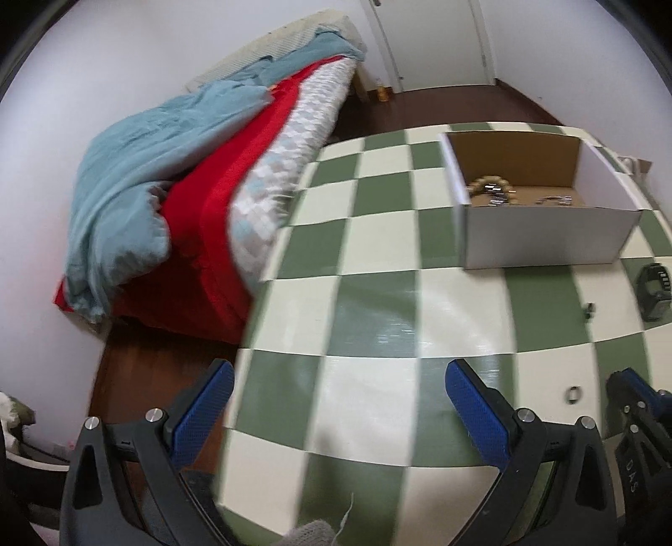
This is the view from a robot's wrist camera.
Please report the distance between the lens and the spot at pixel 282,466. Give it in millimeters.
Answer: 162mm
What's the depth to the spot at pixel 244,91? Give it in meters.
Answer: 0.610m
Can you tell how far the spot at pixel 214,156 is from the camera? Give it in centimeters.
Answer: 49.6cm
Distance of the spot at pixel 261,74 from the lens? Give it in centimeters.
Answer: 140.0cm
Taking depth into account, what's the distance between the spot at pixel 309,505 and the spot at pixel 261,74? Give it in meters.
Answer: 2.228m
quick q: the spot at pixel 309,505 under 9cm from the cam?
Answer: No
